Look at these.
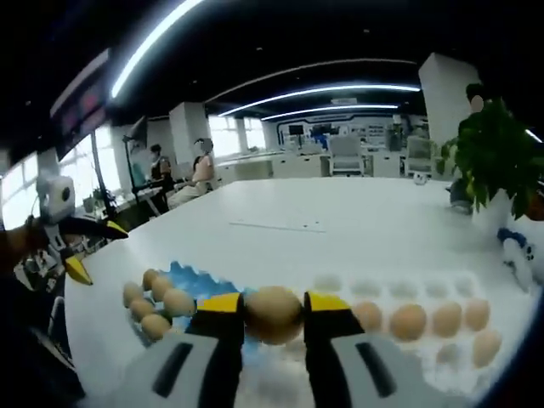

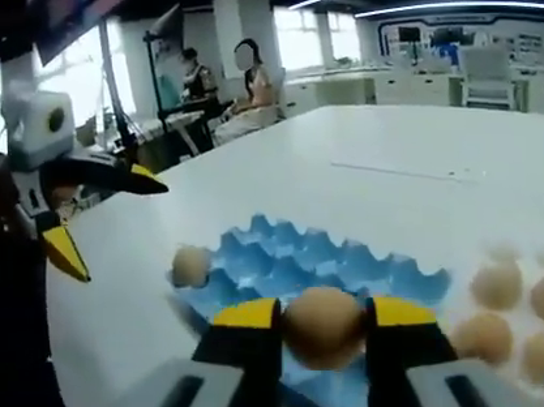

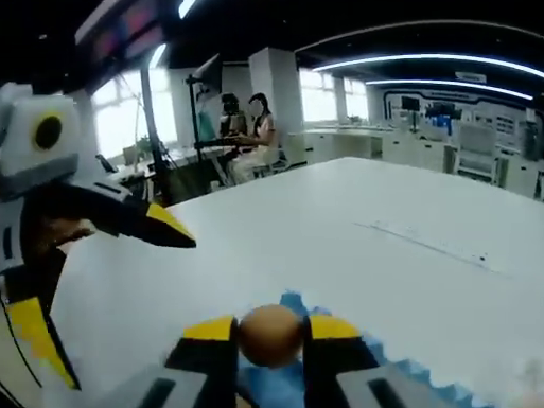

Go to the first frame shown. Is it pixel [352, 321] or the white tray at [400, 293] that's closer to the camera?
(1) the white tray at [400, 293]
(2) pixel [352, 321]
2
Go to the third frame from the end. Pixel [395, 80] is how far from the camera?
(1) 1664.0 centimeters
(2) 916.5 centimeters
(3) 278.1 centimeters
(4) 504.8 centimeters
3
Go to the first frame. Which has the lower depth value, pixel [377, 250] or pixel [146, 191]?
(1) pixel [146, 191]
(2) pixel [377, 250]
2
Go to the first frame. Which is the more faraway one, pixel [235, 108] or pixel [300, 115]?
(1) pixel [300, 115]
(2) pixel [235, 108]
1
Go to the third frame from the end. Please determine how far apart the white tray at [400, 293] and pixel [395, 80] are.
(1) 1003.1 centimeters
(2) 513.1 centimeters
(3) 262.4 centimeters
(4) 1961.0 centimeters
2
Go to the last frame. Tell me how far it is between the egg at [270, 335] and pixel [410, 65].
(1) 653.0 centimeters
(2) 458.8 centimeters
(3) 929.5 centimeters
1
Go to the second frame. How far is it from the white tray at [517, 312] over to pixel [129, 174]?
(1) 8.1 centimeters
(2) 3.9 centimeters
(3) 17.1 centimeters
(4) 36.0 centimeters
4
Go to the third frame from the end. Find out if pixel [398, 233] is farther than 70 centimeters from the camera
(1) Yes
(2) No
2
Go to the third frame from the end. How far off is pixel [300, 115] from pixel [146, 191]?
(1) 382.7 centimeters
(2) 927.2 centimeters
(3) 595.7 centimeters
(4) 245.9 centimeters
3
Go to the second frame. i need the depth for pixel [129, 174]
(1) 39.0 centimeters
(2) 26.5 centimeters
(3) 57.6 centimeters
2
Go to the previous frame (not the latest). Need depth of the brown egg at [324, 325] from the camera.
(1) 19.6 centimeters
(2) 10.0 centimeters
2
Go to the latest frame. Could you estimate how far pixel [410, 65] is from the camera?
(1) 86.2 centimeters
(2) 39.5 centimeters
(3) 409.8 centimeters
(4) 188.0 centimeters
3
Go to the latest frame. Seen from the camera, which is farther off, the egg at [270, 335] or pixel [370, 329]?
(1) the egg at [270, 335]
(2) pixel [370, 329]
2
